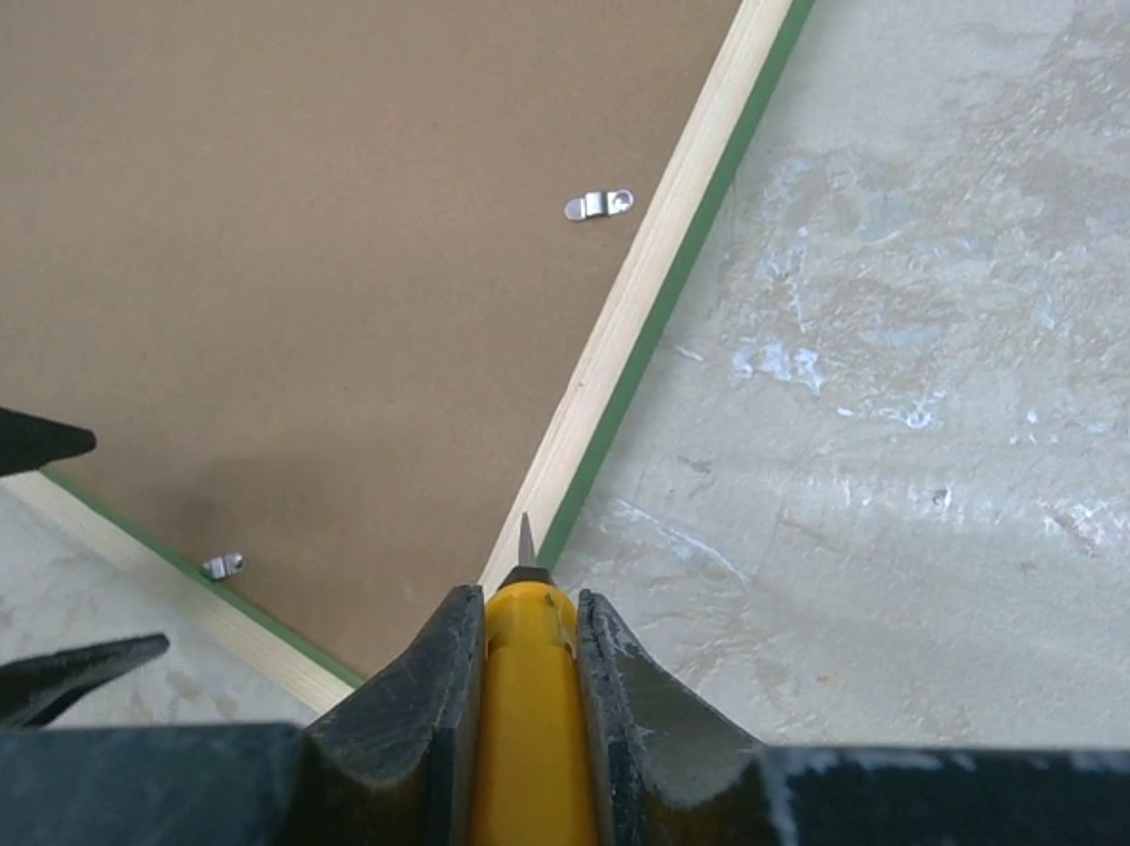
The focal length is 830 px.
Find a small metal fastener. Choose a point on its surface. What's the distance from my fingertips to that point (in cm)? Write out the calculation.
Where the fingertips would meet: pixel (536, 615), depth ≈ 14.8 cm
Small metal fastener: pixel (601, 201), depth ≈ 27.7 cm
Ahead = object depth - fingertip depth = 27.7 - 14.8 = 12.9 cm
Right of the fingertips ≈ 2.0 cm
Down from the fingertips ≈ -11.6 cm
Straight-line distance = sqrt(ahead^2 + right^2 + down^2) = sqrt(12.9^2 + 2.0^2 + (-11.6)^2) = 17.5 cm
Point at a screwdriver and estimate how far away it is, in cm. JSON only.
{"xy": [534, 833], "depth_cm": 8.6}
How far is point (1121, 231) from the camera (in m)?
0.229
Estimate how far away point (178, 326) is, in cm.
34.0
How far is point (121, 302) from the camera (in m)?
0.353
